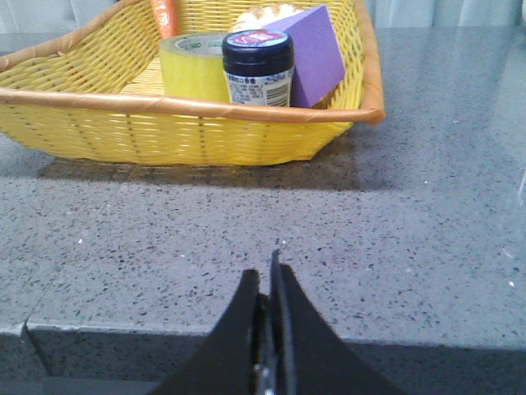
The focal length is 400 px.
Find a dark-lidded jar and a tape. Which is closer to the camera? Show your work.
Dark-lidded jar: at (258, 57), depth ≈ 25.4 cm
Tape: at (191, 57), depth ≈ 34.0 cm
Comparison: 25.4 < 34.0
Answer: dark-lidded jar
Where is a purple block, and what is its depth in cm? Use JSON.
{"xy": [320, 67], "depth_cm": 32.3}
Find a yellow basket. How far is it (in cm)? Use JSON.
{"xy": [83, 96], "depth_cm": 24.4}
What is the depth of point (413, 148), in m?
0.32
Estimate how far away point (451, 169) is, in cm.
28.9
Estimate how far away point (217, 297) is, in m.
0.20
